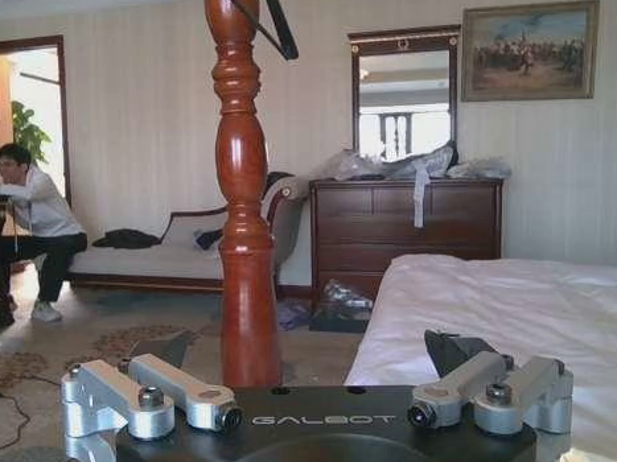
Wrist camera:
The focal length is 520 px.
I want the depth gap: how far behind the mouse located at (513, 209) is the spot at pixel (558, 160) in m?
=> I can't answer that: there isn't a mouse in the photo.
red wooden stand visible?
=> yes
